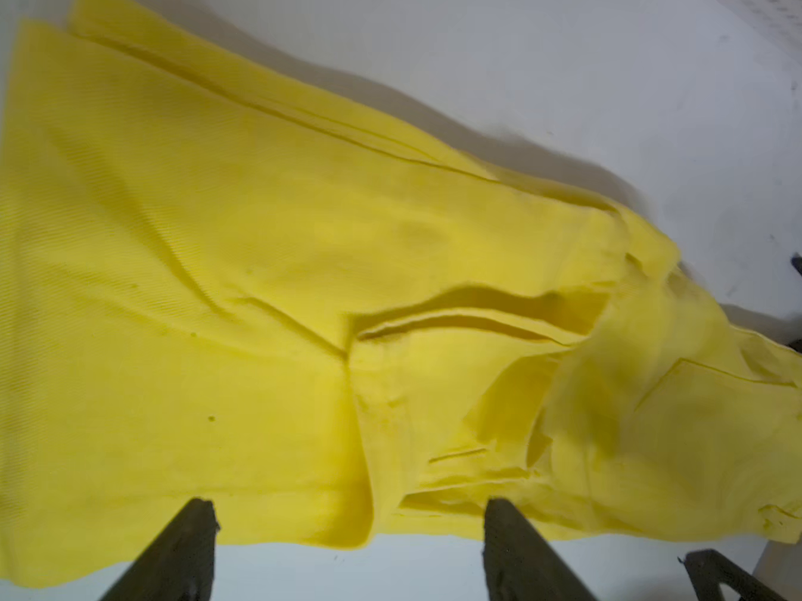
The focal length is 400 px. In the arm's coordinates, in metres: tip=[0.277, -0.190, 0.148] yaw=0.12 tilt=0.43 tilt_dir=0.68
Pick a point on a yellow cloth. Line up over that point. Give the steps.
Yellow cloth: at (314, 323)
Where the gripper would land: (264, 351)
Gap right in the image ≈ 0.024 m
Gap up in the image ≈ 0.012 m
Image right, in the arm's axes = (cos(yaw), sin(yaw)) = (cos(0.12), sin(0.12)) = (0.993, 0.120)
Image up, in the arm's axes = (-sin(yaw), cos(yaw)) = (-0.120, 0.993)
Move = gap right × image right + gap up × image up = 0.024 × (0.993, 0.120) + 0.012 × (-0.120, 0.993) = (0.022, 0.015) m
Goal = tip + move = (0.277, -0.190) + (0.022, 0.015) = (0.299, -0.175) m
Length of the move = √(0.022² + 0.015²) = 0.027 m
Lined up before moving (within 0.02 m)? 0.027 ≥ 0.02, so no
